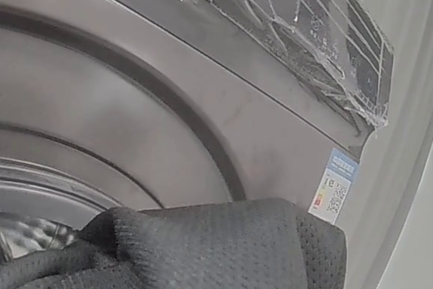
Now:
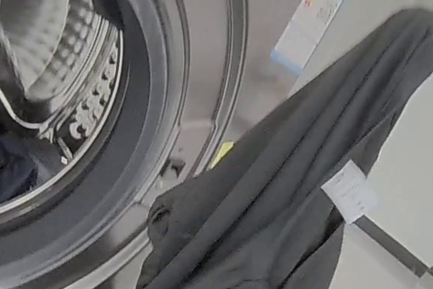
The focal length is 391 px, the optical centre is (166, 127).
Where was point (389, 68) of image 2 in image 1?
moved
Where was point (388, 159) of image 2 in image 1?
[403, 266]
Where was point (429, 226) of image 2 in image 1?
out of view
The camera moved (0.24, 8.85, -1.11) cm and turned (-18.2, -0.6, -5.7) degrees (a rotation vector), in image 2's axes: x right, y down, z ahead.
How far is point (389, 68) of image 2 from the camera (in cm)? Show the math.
Match in image 1: it moved, so can't triangulate
Depth by eye ≈ 18.3 cm
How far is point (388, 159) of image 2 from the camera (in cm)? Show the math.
Match in image 1: (403, 266)
Lens distortion: too large to triangulate
Depth by eye ≈ 220.8 cm
